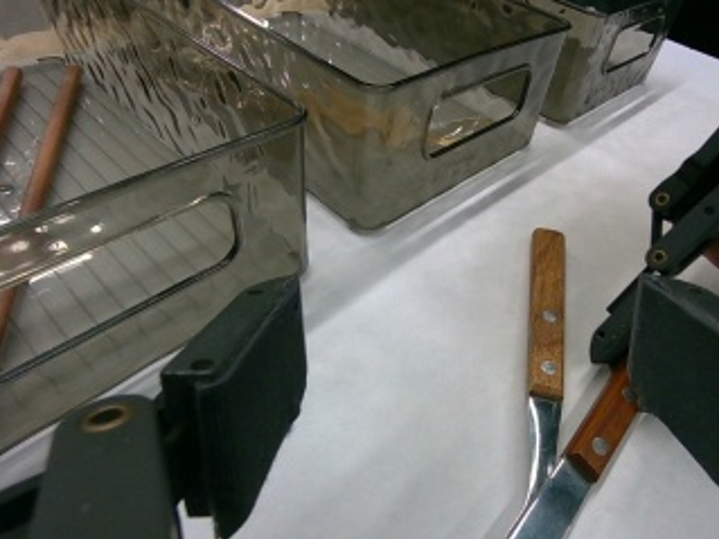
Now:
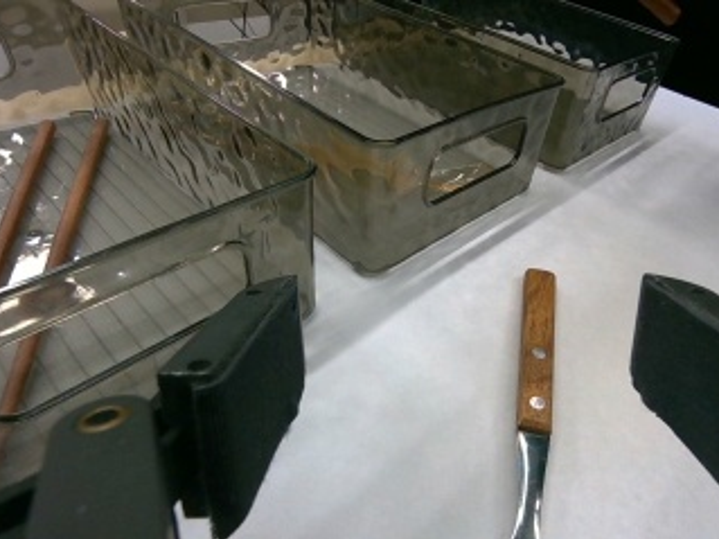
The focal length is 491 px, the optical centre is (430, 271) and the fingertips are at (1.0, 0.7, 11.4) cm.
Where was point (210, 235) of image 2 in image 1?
[191, 186]
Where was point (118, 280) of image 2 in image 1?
[92, 234]
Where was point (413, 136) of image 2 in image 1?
[412, 81]
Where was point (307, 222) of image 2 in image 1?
[298, 175]
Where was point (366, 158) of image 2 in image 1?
[360, 107]
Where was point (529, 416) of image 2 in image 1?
[541, 381]
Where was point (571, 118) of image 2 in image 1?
[575, 69]
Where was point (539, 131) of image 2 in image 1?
[543, 81]
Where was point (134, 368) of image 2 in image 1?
[115, 330]
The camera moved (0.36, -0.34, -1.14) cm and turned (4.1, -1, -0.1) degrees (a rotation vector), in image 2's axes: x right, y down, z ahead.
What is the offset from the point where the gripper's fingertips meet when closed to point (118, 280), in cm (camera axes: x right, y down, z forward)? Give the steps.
In image 1: (92, 234)
Lens distortion: small
Without the rotation = (92, 234) rotated by (-4.1, 1, 0.1) degrees = (105, 269)
Disparity in x = 105 - 118 = -13 px
Pixels from centre = 105 - 430 = -325 px
Depth = (focal length * move right - pixels from centre * move ahead) / disparity = (491 * 0.36 - (-325) * (-1.14)) / (-13) = (176.76 - 370.5) / (-13) = -193.74 / (-13) = 14.9 cm
Right of the camera = (x - centre x) * depth / focal length = (118 - 430) * 14.9 / 491 = -9.5 cm
Down from the camera = (y - centre y) * depth / focal length = (280 - 271) * 14.9 / 491 = 0.3 cm
From the fingertips = (right, down, depth) - fingertips = (-9.5, 0.3, 14.9) - (1.0, 0.7, 11.4) = (-10.5, -0.4, 3.5) cm
If I closed now, would that point be between the fingertips? no
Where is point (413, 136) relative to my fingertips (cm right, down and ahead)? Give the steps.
In image 1: (412, 81)
Lens distortion: small
Without the rotation = (412, 81) rotated by (-4.1, 1, 0.1) degrees = (421, 120)
Disparity in y = 120 - 136 = -16 px
Pixels from centre = 120 - 271 = -151 px
Depth = (focal length * move down - pixels from centre * move ahead) / disparity = (491 * (-0.34) - (-151) * (-1.14)) / (-16) = (-166.94 - 172.14) / (-16) = -339.08 / (-16) = 21.2 cm
Right of the camera = (x - centre x) * depth / focal length = (413 - 430) * 21.2 / 491 = -0.7 cm
Down from the camera = (y - centre y) * depth / focal length = (136 - 271) * 21.2 / 491 = -5.8 cm
From the fingertips = (right, down, depth) - fingertips = (-0.7, -5.8, 21.2) - (1.0, 0.7, 11.4) = (-1.7, -6.5, 9.8) cm
If I closed now, would that point be between the fingertips? no
